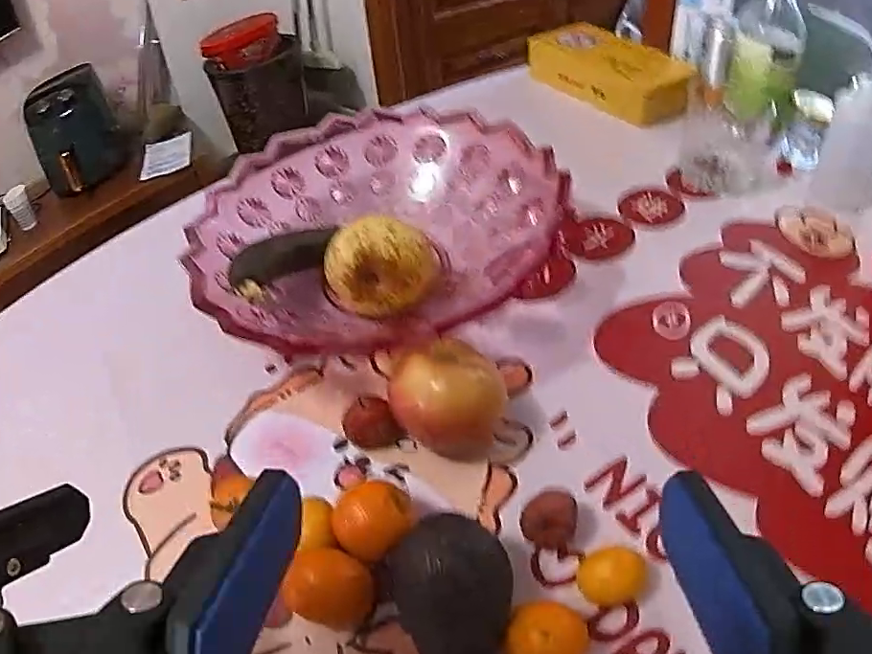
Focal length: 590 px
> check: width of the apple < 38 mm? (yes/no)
No
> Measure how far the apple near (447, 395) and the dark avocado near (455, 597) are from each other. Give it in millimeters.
105 mm
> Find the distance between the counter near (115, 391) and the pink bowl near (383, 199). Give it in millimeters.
268 mm
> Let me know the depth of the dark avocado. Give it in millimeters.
235 mm
